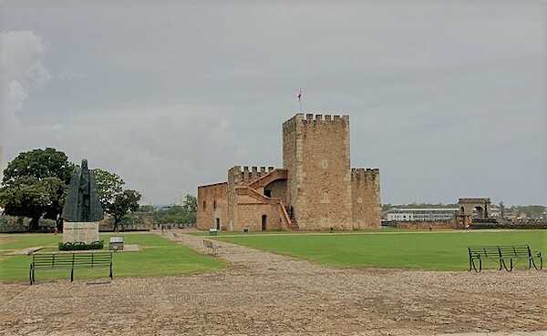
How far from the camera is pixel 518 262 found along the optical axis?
669 inches

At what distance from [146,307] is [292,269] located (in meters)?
6.75

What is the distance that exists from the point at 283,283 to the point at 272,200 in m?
36.6

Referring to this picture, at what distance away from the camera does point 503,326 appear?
7809 mm

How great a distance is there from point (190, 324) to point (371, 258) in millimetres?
11751

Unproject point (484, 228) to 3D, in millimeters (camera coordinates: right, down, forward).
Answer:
(19968, 5693, 53375)

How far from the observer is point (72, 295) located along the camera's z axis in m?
11.1

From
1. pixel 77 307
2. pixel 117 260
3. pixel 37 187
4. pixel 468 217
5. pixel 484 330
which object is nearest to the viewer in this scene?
pixel 484 330

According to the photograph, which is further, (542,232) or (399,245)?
(542,232)

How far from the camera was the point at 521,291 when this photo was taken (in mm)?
11203

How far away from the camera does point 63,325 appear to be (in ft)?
26.8

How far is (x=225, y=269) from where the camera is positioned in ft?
51.8

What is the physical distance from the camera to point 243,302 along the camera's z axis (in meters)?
10.1

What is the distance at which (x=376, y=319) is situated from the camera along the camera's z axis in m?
8.47

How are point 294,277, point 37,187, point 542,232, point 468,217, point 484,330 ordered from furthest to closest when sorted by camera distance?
point 468,217 > point 37,187 > point 542,232 > point 294,277 > point 484,330

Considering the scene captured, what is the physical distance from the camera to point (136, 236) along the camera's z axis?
40.4 metres

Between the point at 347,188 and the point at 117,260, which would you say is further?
the point at 347,188

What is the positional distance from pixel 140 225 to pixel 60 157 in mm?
16009

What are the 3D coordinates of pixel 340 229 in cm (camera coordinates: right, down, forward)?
(591, 546, 4972)

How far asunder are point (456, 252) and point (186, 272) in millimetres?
10825

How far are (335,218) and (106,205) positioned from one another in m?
23.4

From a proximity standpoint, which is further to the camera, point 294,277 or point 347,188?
point 347,188

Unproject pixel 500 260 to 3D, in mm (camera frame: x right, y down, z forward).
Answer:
(6300, 2576, 15625)
